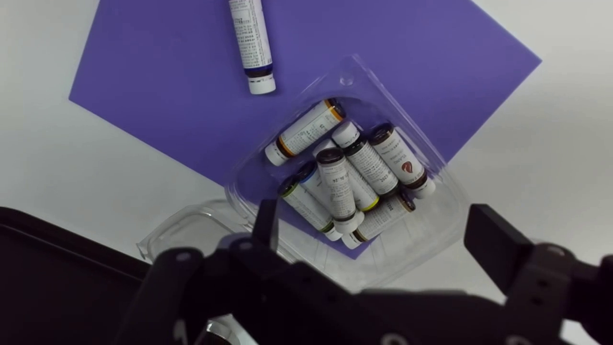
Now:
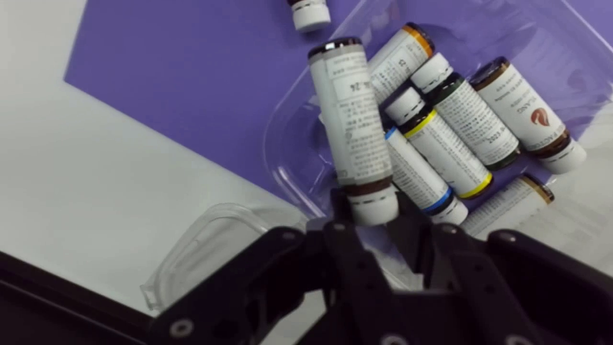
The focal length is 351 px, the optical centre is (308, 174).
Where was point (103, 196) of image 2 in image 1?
[104, 182]
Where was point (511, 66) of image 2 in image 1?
[393, 133]
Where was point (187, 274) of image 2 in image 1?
[170, 236]
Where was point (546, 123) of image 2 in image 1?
[410, 171]
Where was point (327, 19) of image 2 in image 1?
[273, 88]
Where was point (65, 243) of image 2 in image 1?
[76, 210]
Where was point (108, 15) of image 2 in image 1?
[103, 56]
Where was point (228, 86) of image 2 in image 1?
[200, 117]
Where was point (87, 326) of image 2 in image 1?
[98, 266]
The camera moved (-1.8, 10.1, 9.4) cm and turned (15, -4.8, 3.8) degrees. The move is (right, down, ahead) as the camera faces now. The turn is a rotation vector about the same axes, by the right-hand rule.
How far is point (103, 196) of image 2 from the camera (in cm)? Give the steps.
Same point in image 1: (104, 182)
Lens distortion: small
Without the rotation = (104, 182) rotated by (-15, 4.8, -3.8) degrees = (138, 287)
Parallax in y = 287 - 196 = 91 px
Pixels from centre = 287 - 174 = 113 px
Depth = (focal length × move down - pixels from centre × move ahead) / parallax = (351 × 10.1 - 113 × 9.4) / 91 = (3545.1 - 1062.2) / 91 = 2482.9 / 91 = 27.3 cm
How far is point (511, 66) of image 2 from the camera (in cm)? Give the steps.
Same point in image 1: (393, 133)
Lens distortion: small
Without the rotation = (393, 133) rotated by (-15, 4.8, -3.8) degrees = (425, 219)
Parallax in y = 219 - 66 = 153 px
Pixels from centre = 219 - 174 = 45 px
Depth = (focal length × move down - pixels from centre × move ahead) / parallax = (351 × 10.1 - 45 × 9.4) / 153 = (3545.1 - 423) / 153 = 3122.1 / 153 = 20.4 cm
